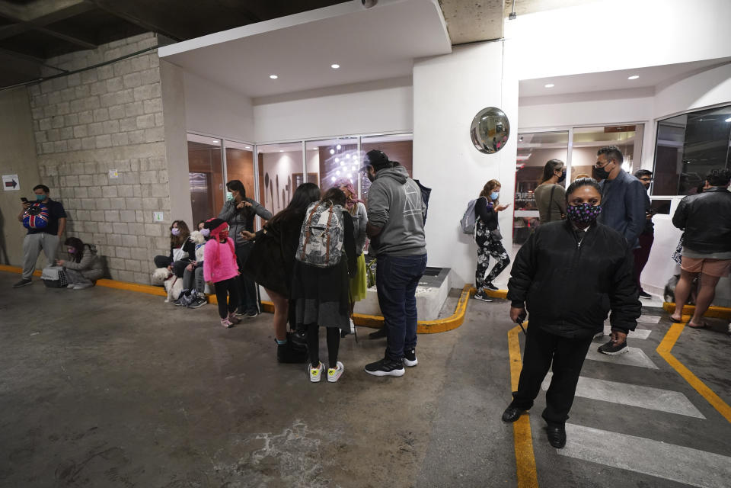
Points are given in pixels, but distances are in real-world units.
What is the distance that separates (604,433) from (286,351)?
267 centimetres

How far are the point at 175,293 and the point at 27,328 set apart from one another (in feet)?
5.74

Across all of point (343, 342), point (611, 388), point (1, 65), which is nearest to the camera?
point (611, 388)

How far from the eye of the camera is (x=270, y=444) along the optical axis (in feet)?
7.57

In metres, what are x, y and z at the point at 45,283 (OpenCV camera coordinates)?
(-6.08, 0.74, 6.45)

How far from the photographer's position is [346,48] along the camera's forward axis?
5070 millimetres

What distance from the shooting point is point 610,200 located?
3443 millimetres

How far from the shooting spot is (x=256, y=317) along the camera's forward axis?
15.5ft

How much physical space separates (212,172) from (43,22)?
319 cm

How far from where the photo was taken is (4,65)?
639 centimetres

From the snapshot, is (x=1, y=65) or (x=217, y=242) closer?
(x=217, y=242)

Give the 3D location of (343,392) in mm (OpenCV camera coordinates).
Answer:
(-185, 1261, 2891)

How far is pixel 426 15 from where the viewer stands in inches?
163

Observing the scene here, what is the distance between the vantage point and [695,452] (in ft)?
7.10

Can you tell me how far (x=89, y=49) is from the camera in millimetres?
6211

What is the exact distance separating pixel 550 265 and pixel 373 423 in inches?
65.0

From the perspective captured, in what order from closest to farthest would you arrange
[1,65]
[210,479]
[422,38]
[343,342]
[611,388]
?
[210,479]
[611,388]
[343,342]
[422,38]
[1,65]

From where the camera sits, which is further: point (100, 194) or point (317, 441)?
point (100, 194)

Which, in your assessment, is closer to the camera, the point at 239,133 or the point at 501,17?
the point at 501,17

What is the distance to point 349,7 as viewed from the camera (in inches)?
160

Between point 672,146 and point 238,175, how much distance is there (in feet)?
25.9

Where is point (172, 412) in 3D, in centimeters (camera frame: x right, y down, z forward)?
(-153, 133, 268)

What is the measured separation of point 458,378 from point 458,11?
432 cm
